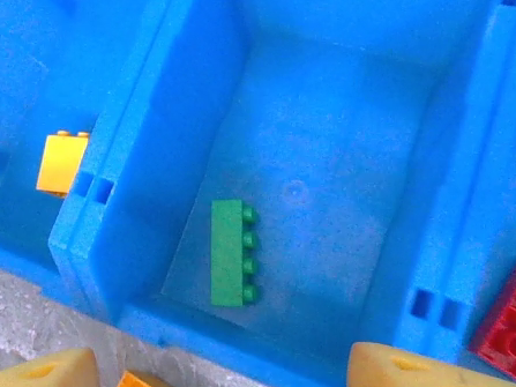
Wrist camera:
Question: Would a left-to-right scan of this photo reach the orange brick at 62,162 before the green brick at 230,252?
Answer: Yes.

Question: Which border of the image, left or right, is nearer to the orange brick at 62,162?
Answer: Left.

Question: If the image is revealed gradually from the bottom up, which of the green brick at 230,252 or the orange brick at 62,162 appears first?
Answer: The green brick.

